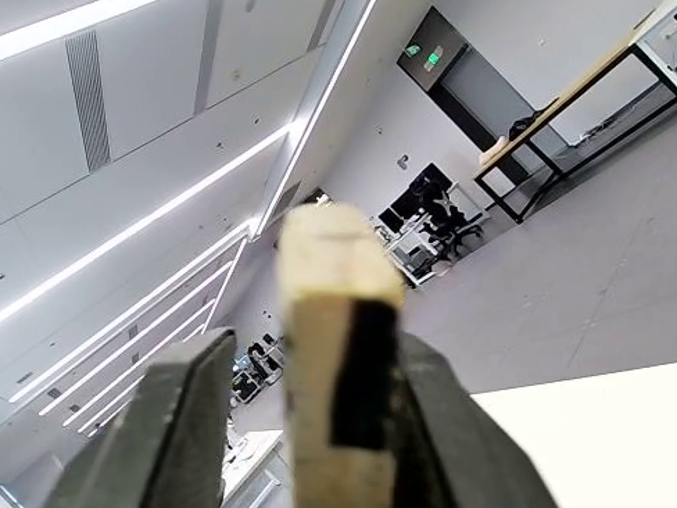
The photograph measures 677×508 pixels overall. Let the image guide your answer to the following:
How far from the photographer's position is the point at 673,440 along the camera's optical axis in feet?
1.19

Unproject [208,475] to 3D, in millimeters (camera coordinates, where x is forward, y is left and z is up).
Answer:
(71, 23, -40)

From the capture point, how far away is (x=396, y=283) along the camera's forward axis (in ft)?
0.21

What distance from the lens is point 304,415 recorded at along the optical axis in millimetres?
63

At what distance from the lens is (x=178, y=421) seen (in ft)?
0.20

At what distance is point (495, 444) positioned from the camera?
0.203ft

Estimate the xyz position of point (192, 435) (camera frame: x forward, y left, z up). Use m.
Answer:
(0.065, 0.024, -0.029)

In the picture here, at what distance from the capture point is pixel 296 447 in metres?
0.07

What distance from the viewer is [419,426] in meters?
0.06

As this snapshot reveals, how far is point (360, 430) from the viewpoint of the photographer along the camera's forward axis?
6.4 centimetres

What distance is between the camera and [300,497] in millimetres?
68
